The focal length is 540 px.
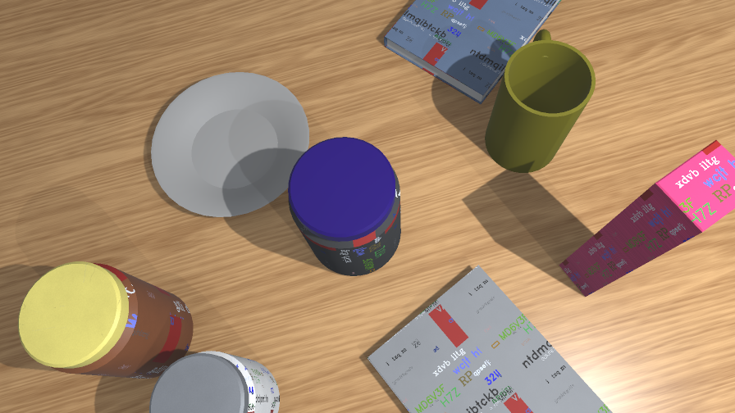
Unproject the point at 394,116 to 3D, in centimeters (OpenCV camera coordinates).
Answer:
(2.7, -9.1, 55.1)

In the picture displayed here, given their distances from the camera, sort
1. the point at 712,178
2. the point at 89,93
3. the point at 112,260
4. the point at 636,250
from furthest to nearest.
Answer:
the point at 89,93 → the point at 112,260 → the point at 636,250 → the point at 712,178

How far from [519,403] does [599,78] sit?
1.081 ft

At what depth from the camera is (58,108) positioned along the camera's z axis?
57.9cm

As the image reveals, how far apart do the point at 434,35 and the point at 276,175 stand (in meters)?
0.217

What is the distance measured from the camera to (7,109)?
583mm

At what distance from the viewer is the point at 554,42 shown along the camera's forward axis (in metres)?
0.440

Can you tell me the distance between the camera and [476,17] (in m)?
0.563

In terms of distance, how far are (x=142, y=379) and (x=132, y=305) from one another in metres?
0.132

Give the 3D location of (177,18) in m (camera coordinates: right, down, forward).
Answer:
(-0.213, -0.211, 0.609)

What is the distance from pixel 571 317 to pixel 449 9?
1.084 feet

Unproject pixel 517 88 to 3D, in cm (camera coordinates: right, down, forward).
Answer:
(13.8, -10.9, 50.1)

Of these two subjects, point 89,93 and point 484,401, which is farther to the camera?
point 89,93

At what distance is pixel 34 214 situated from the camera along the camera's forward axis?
0.540m

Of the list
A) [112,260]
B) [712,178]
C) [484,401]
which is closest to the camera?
[712,178]

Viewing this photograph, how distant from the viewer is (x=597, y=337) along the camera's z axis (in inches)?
18.42

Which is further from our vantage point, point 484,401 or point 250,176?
point 250,176

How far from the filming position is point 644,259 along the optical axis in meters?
0.358

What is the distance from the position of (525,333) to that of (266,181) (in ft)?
0.900

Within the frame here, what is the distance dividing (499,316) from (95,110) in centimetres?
46.0

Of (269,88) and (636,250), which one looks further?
(269,88)

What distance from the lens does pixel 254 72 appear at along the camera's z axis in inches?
22.80

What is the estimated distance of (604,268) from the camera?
41.6 cm
